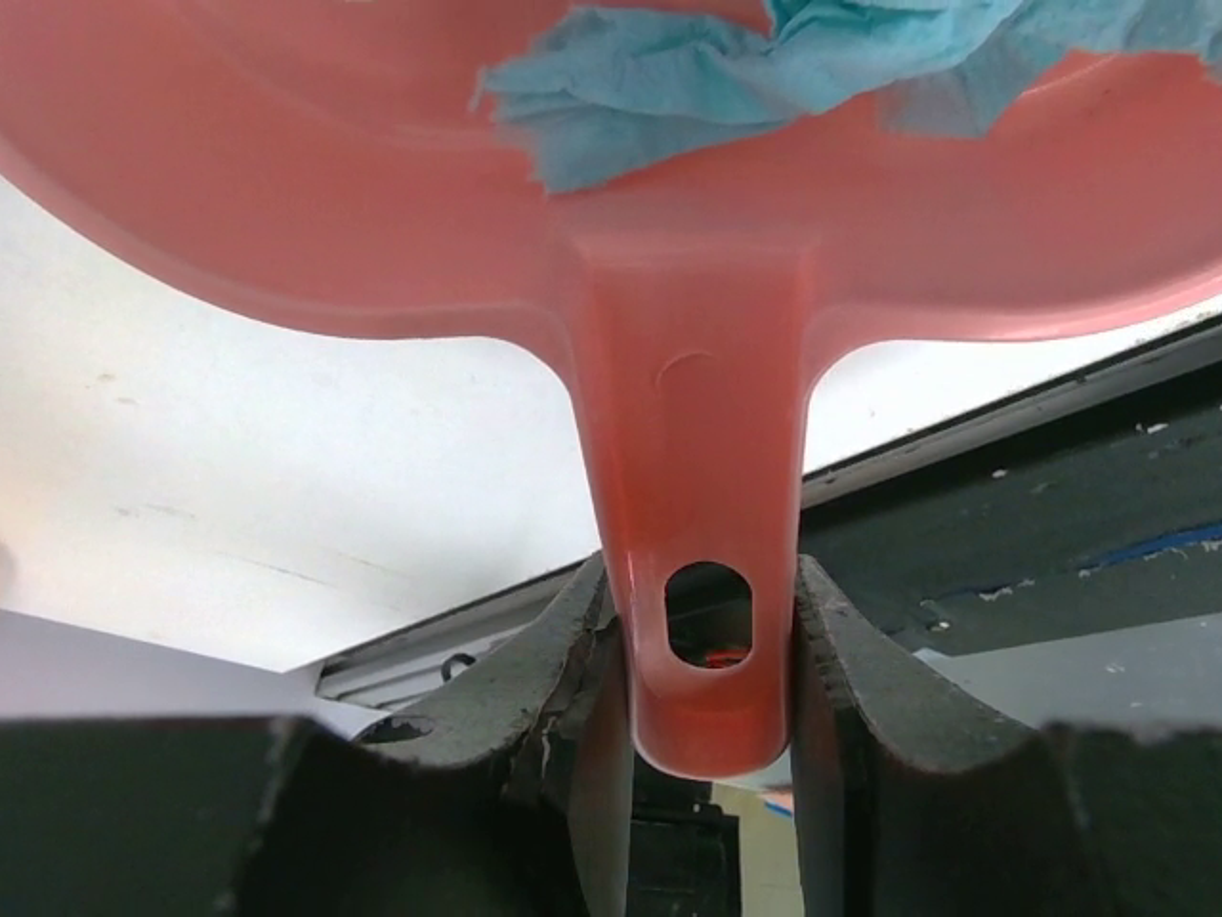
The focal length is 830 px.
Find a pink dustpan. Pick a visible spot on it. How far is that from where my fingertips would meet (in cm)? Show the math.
Where the fingertips would meet: pixel (717, 571), depth ≈ 14.9 cm
Pink dustpan: pixel (829, 239), depth ≈ 9.5 cm
Forward = object depth - fingertip depth = 9.5 - 14.9 = -5.4 cm
Right of the fingertips ≈ 1.3 cm
Down from the fingertips ≈ -4.4 cm
Total distance = √(forward² + right² + down²) = √((-5.4)² + 1.3² + (-4.4)²) = 7.1 cm
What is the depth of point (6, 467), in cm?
25.4
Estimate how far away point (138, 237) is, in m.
0.085
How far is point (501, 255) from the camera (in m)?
0.098
